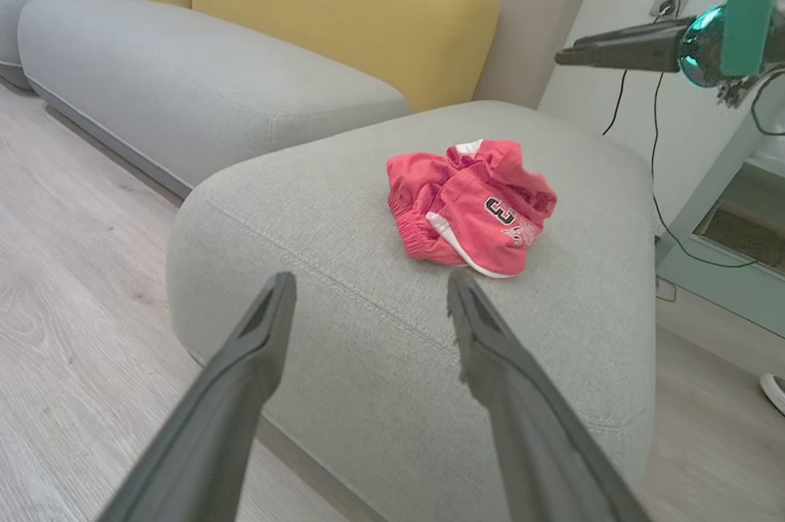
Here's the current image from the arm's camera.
> Width across the clothing at (x=470, y=203), please.
around 0.176 m
> Estimate depth: the clothing at (x=470, y=203).
around 0.378 m
